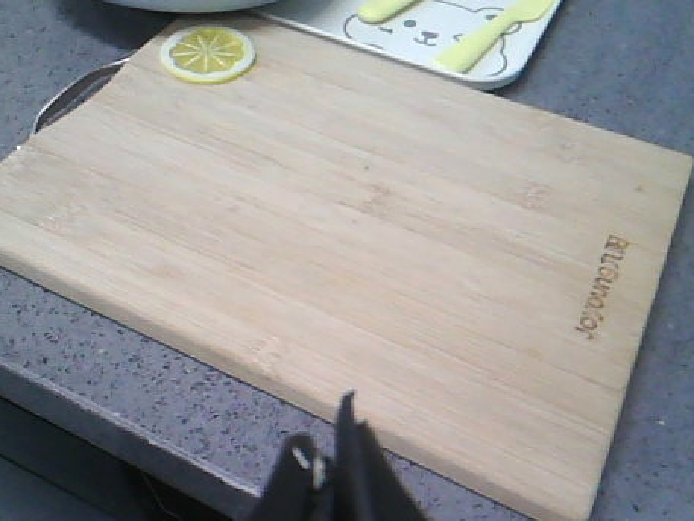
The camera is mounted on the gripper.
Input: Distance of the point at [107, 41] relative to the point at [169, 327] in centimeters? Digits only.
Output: 25.6
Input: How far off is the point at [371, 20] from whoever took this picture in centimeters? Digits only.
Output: 52.6
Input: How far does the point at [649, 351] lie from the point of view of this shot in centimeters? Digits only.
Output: 36.0
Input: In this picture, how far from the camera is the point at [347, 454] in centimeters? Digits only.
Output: 10.2
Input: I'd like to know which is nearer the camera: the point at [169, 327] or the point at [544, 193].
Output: point at [169, 327]
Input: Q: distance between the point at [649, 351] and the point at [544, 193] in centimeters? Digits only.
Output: 9.7
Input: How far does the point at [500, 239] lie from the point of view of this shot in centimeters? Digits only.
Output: 37.9
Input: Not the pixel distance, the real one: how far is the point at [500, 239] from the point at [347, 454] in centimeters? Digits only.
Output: 29.0
